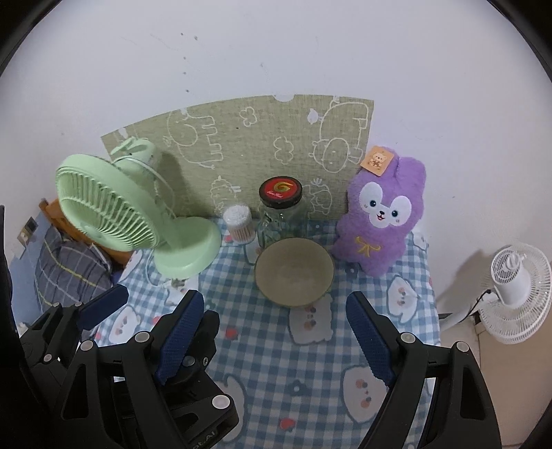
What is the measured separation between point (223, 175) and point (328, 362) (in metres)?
0.398

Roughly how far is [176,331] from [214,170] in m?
0.384

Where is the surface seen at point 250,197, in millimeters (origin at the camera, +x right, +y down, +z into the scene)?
(-52, -86, 453)

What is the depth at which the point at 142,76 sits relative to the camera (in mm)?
246

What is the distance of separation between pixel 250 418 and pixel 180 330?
283 mm

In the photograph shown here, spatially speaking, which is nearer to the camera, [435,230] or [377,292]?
[377,292]

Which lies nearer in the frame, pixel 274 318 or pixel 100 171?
pixel 100 171

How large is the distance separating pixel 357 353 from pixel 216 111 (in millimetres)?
466

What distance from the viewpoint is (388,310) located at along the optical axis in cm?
32.4

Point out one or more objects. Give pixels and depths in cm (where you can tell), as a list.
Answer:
- white floor fan [514,290]
- empty beige bowl [293,273]: 36.6 cm

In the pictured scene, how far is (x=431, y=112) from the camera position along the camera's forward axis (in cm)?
22.8

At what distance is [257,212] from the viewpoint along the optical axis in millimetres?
486

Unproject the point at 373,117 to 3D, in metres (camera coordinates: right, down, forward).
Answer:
(0.156, -0.189, 0.272)

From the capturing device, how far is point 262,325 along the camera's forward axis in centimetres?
34.0

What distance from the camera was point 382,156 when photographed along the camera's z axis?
291mm

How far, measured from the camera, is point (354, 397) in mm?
241

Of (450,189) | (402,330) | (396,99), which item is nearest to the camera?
(396,99)

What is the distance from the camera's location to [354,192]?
0.334 meters
